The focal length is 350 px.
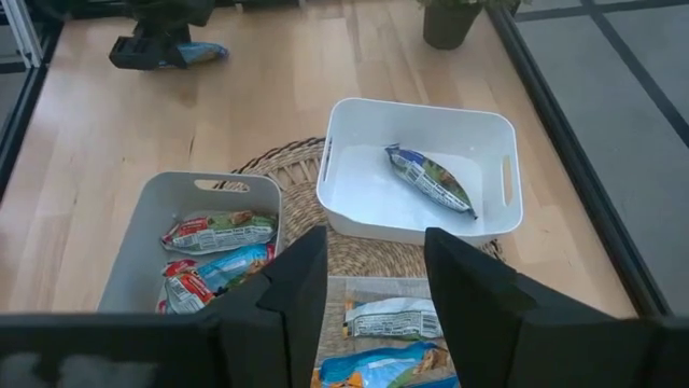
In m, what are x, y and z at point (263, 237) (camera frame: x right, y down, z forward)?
(-0.087, 0.047, 0.375)

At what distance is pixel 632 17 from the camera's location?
6.790 feet

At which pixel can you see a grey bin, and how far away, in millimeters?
(145, 233), 345 millimeters

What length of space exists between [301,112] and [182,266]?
26.9cm

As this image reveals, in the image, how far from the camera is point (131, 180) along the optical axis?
44.2 centimetres

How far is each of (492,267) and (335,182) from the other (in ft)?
1.167

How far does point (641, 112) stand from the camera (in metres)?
1.732

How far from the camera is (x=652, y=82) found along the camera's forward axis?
1.826m

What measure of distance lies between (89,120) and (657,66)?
2.559m

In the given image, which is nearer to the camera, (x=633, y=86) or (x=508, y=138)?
(x=508, y=138)

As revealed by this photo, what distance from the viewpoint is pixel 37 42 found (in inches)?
21.33

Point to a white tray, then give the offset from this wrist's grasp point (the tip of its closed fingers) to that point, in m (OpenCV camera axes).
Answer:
(355, 123), offset (0.004, -0.103, 0.309)

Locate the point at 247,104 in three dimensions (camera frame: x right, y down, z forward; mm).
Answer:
(-140, -129, 502)

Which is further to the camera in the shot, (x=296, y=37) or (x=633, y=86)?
(x=633, y=86)

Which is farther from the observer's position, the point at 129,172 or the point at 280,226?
the point at 129,172

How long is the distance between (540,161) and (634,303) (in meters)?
0.192

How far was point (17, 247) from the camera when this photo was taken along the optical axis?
402 millimetres

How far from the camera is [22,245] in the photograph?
404 mm

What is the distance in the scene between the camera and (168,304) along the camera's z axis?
34.5 centimetres
